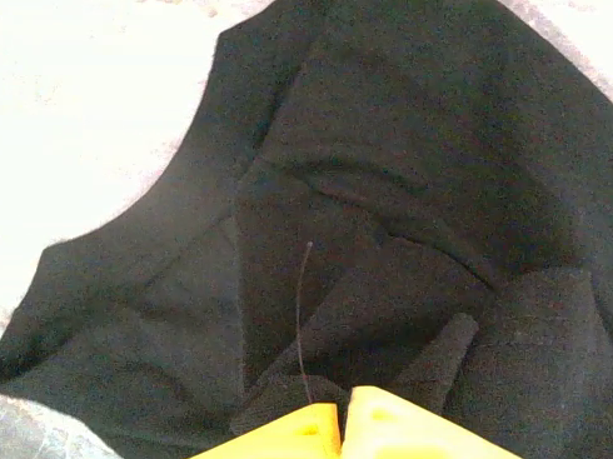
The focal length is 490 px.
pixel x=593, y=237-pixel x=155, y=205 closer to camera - pixel x=593, y=237
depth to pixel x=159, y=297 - 21.6 cm
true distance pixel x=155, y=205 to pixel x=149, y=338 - 5.6 cm
